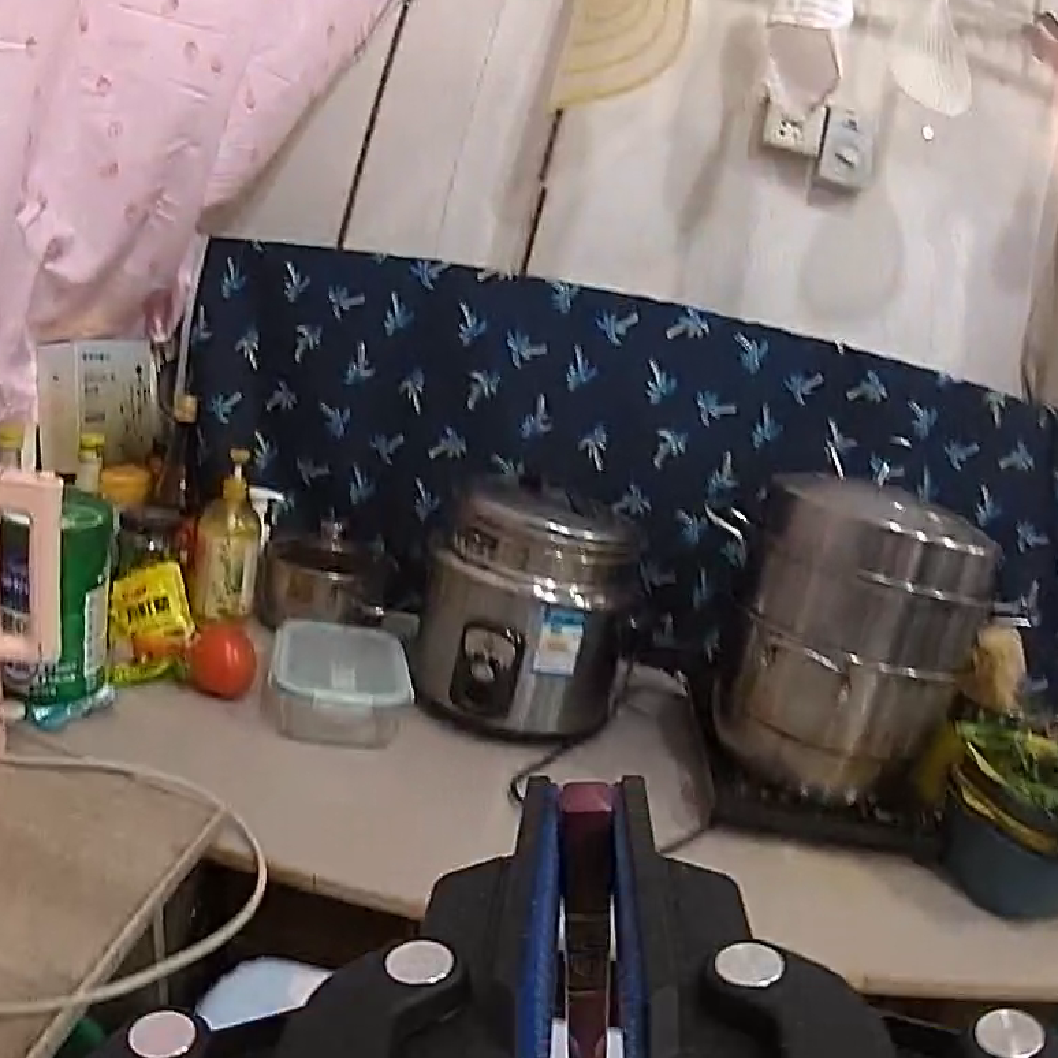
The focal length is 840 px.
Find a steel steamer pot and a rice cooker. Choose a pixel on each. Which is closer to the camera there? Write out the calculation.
Steel steamer pot: pixel (868, 589), depth ≈ 79.9 cm
Rice cooker: pixel (533, 589), depth ≈ 88.8 cm
Comparison: 79.9 < 88.8
Closer: steel steamer pot
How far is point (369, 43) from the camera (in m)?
1.09
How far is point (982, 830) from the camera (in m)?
0.78
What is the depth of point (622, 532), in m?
0.95
